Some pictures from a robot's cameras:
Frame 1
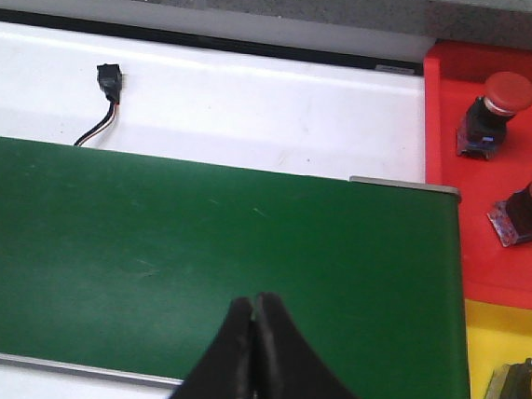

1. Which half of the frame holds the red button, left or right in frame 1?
right
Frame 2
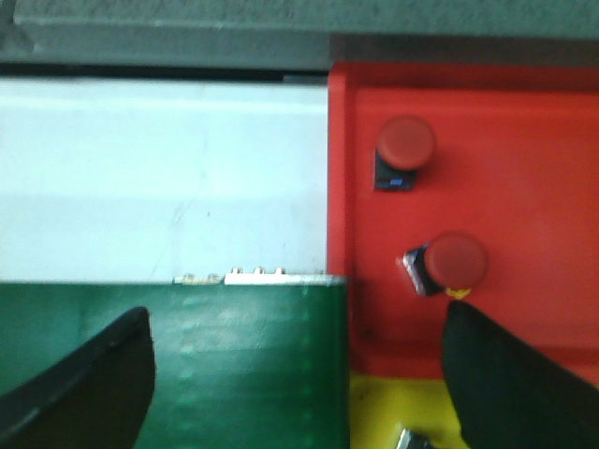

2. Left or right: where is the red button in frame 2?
right
